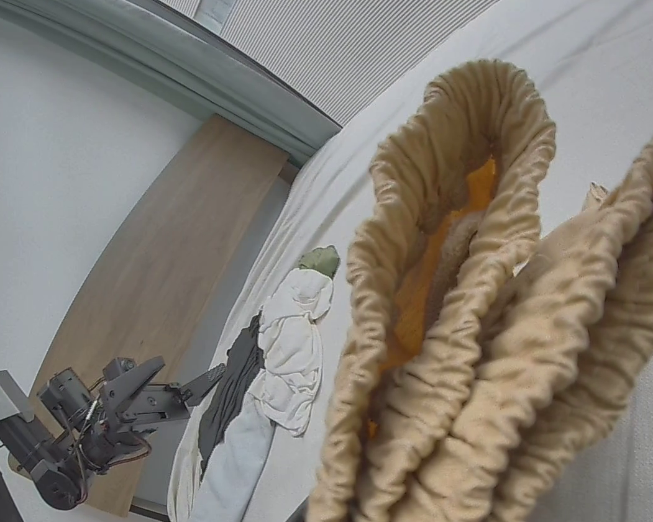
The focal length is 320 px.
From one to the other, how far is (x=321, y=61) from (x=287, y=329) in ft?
3.81

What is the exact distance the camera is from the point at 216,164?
1.29m

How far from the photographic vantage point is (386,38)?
1.06 m

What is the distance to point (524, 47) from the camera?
0.41 m

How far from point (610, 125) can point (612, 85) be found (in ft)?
0.22

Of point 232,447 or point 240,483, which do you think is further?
point 232,447

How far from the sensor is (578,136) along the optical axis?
0.24m

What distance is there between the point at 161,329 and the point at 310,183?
677 millimetres

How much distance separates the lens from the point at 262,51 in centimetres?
124.9

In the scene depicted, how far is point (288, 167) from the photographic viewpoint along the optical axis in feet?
4.97

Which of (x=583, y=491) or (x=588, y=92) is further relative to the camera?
(x=588, y=92)

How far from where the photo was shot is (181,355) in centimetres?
96.2

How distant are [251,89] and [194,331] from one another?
93.7cm

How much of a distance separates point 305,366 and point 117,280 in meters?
0.86

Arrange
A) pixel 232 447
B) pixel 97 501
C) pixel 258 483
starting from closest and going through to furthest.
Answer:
pixel 258 483 < pixel 232 447 < pixel 97 501

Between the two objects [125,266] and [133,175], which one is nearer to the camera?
[125,266]

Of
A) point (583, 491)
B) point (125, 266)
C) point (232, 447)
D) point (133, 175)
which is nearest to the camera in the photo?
point (583, 491)

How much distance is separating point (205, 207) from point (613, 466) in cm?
128.8

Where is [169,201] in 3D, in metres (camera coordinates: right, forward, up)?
(-0.571, 1.149, 0.229)

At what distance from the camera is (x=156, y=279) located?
3.364 feet

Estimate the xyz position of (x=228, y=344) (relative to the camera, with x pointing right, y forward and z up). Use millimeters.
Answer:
(-284, 895, -231)

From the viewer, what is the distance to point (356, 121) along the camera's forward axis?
1.10 meters

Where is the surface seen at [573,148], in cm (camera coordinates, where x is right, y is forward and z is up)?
(21.6, 23.8, 11.2)
